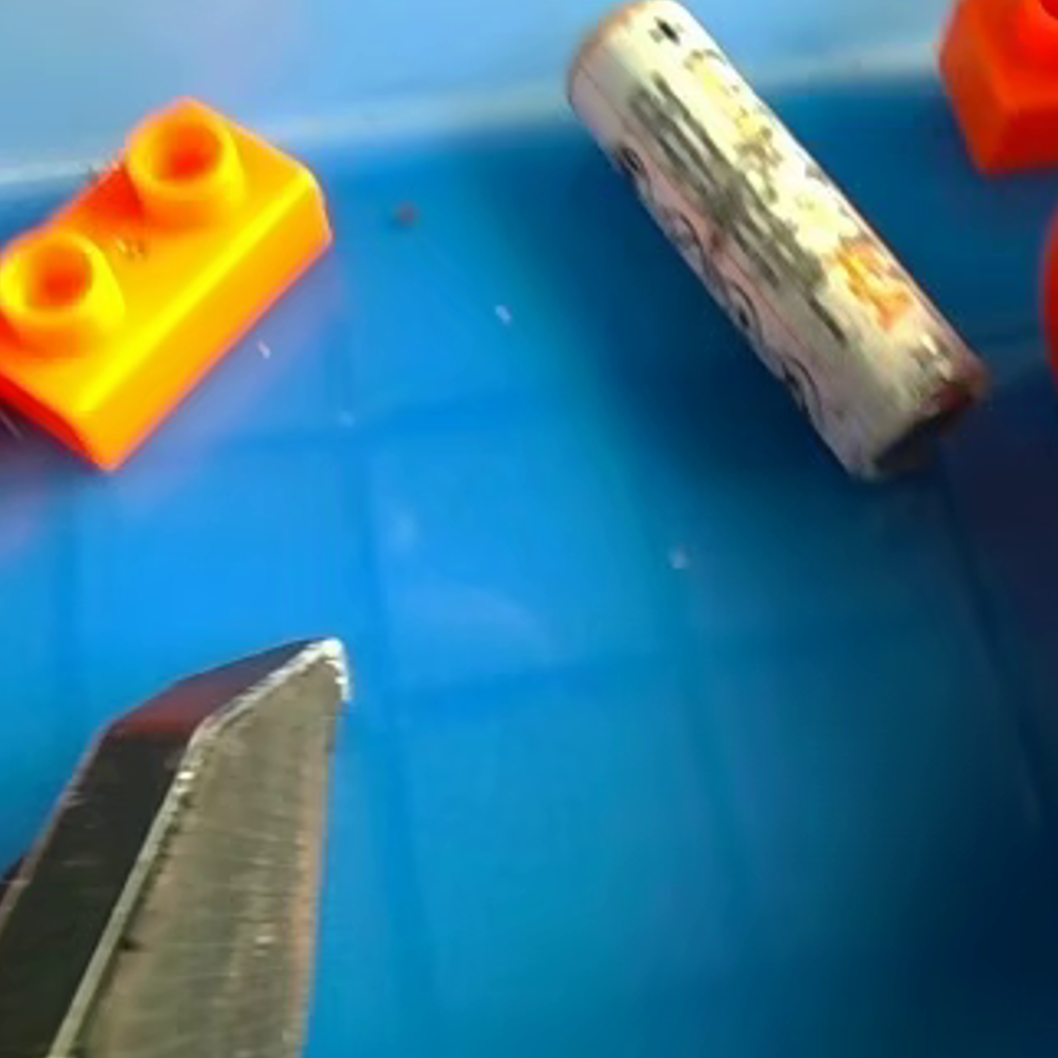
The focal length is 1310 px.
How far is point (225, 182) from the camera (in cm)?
11.2
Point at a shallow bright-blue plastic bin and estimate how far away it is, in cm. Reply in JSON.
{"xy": [629, 816], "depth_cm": 10.5}
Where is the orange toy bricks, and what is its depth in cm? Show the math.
Position in the image: (146, 277)
Opposite edges: (16, 404), (268, 145)
Span in the image = sqrt((268 - 16)^2 + (404 - 145)^2) = 361 px
Real span: about 3.2 cm
Distance from the camera = focal length * real span / span in the image = 1310 * 3.2 / 361 = 11.6 cm
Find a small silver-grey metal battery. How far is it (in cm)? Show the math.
Position in the image: (777, 284)
Opposite edges: (704, 282), (828, 181)
Span in the image = sqrt((828 - 704)^2 + (282 - 181)^2) = 160 px
Real span: about 1.4 cm
Distance from the camera = focal length * real span / span in the image = 1310 * 1.4 / 160 = 11.5 cm
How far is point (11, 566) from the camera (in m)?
0.111
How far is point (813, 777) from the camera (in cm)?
10.7
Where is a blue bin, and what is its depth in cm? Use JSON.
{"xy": [530, 691], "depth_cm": 10.9}
